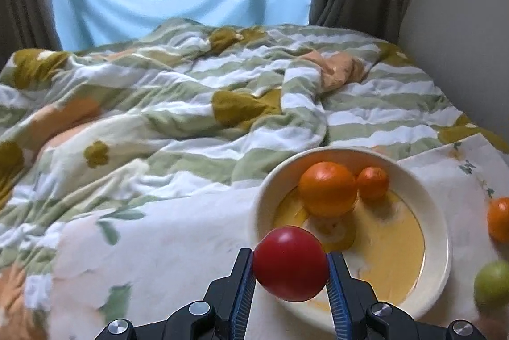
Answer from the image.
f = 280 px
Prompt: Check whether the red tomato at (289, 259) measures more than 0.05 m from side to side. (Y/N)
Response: N

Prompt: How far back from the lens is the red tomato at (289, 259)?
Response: 0.103 m

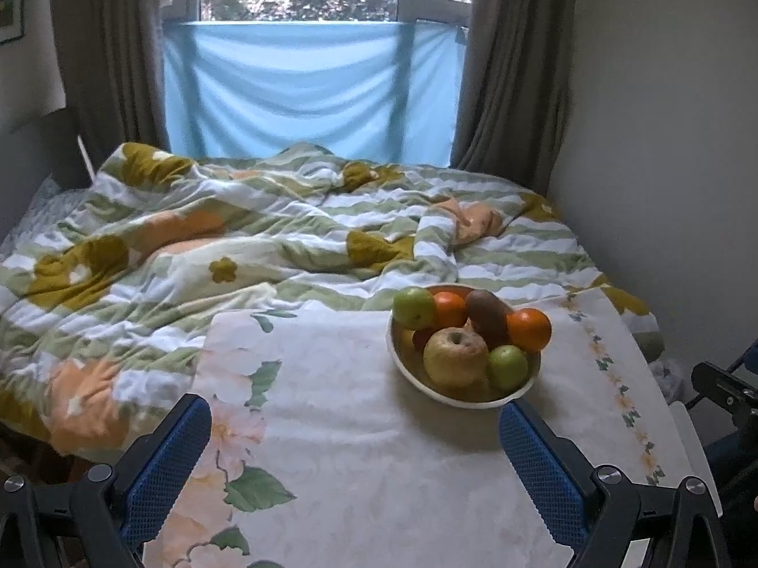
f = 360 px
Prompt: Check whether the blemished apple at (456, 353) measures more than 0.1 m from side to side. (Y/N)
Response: N

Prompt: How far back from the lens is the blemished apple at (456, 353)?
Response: 0.359 m

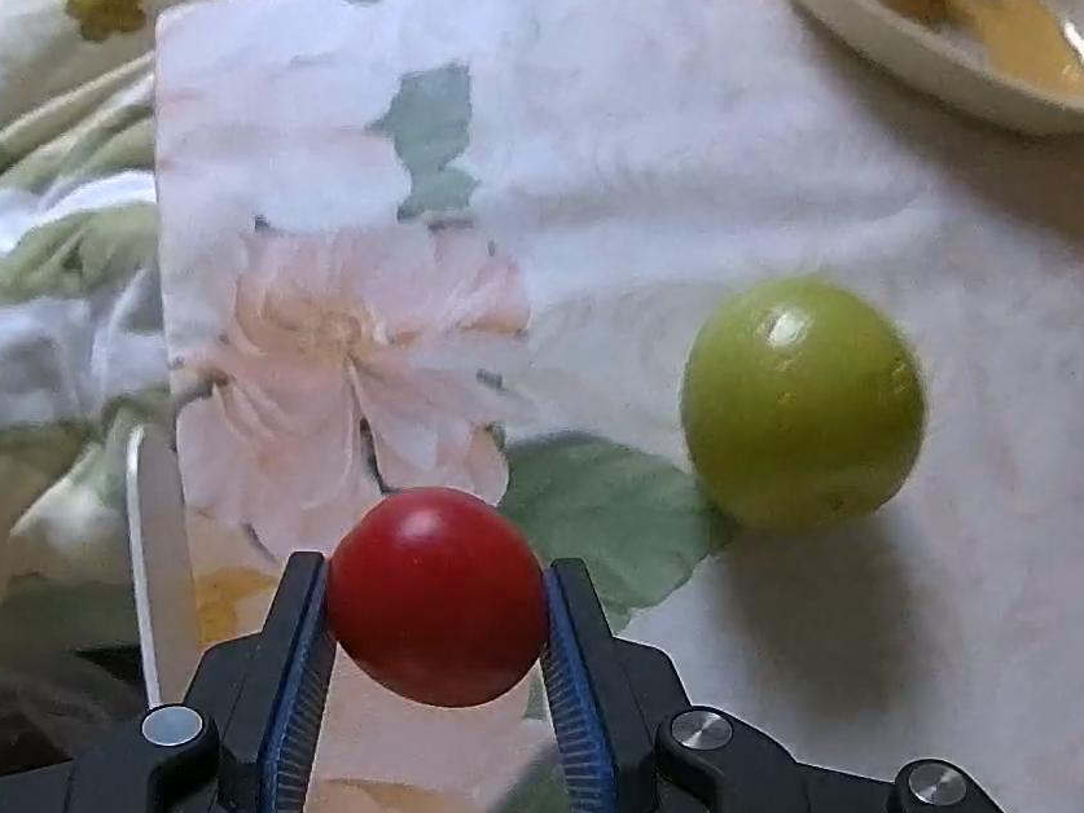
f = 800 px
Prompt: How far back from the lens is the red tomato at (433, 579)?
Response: 0.105 m

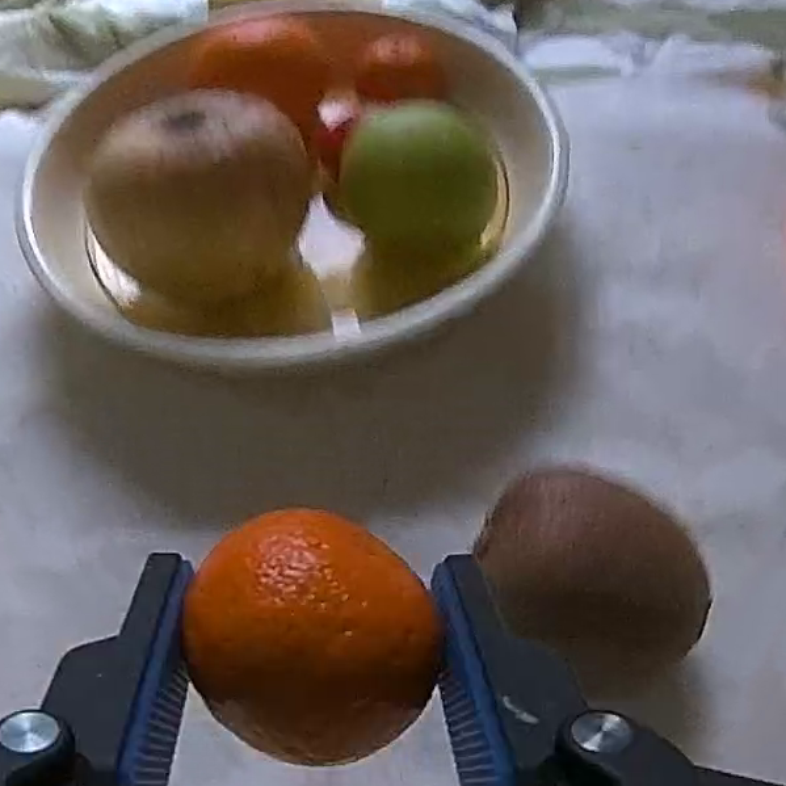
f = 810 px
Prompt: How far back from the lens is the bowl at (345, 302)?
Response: 0.270 m

